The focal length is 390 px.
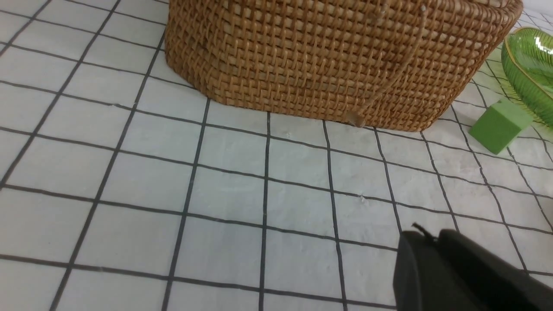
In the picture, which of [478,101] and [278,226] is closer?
[278,226]

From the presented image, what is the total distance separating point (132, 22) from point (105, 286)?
0.774 ft

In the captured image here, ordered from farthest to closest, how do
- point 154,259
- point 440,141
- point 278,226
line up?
1. point 440,141
2. point 278,226
3. point 154,259

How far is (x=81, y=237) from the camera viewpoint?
0.664ft

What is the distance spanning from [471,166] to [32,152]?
0.333 metres

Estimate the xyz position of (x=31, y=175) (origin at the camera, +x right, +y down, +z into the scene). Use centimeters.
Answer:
(-13.7, 0.8, 21.7)

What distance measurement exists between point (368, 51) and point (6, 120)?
0.783ft

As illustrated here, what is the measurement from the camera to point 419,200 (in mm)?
295

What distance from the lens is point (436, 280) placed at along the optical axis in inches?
3.39

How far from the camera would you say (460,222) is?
292 millimetres

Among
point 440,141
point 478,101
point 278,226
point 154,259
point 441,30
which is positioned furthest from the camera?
point 478,101

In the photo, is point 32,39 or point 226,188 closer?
point 226,188

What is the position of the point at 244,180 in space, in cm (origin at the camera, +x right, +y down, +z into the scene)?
(-2.2, 1.3, 25.8)

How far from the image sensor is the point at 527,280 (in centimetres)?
8.7

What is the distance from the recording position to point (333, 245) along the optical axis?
0.803ft

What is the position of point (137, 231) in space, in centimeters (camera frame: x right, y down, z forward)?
(-7.7, 3.9, 21.3)

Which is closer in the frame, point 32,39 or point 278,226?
point 278,226

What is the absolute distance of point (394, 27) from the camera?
0.879 ft

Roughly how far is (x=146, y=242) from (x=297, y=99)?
0.156 m

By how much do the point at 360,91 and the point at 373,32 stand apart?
51 millimetres

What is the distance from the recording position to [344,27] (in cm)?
26.4

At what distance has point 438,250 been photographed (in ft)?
0.330

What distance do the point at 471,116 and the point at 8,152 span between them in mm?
394
